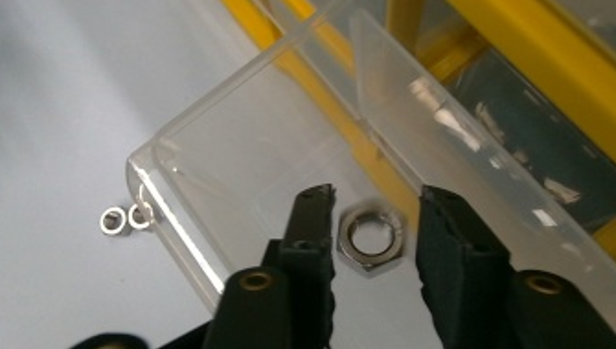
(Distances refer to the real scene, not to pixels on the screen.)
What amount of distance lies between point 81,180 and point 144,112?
0.239 feet

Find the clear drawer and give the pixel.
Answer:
[221,164]

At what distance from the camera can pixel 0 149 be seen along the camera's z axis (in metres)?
0.35

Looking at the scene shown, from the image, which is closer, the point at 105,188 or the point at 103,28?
the point at 105,188

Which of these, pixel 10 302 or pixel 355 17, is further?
pixel 10 302

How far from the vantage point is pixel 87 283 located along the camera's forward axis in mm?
306

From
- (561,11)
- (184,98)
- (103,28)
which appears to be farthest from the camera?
(103,28)

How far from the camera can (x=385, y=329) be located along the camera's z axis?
10.33 inches

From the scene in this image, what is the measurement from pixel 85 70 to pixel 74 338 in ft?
0.72

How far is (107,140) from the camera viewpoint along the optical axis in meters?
0.34

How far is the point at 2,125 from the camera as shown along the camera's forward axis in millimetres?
359

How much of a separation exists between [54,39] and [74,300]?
0.23 m

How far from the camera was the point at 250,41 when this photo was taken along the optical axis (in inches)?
13.52

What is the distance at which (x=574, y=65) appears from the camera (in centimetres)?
7.8

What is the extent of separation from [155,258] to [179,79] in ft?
0.48

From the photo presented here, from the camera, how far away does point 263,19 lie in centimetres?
31.6

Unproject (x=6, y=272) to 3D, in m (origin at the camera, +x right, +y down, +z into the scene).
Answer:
(-0.230, 0.076, 0.319)

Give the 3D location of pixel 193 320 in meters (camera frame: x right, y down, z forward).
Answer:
(-0.080, 0.103, 0.285)
